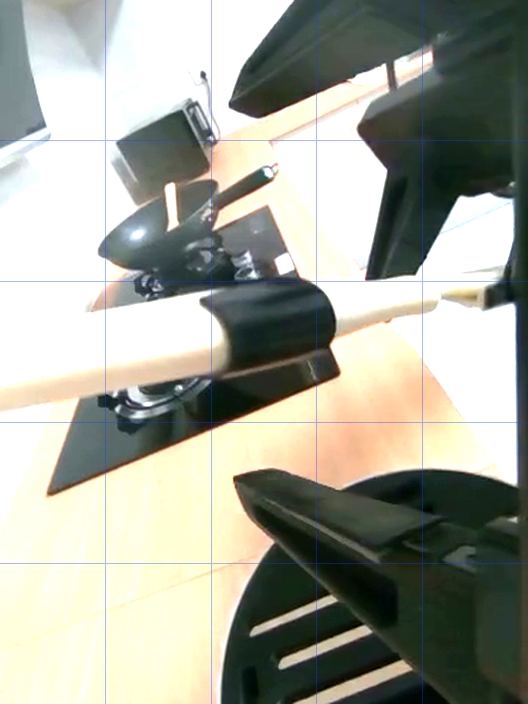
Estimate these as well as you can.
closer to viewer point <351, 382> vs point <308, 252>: Point <351, 382>.
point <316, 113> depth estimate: 1.6 m.
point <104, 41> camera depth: 1.7 m.
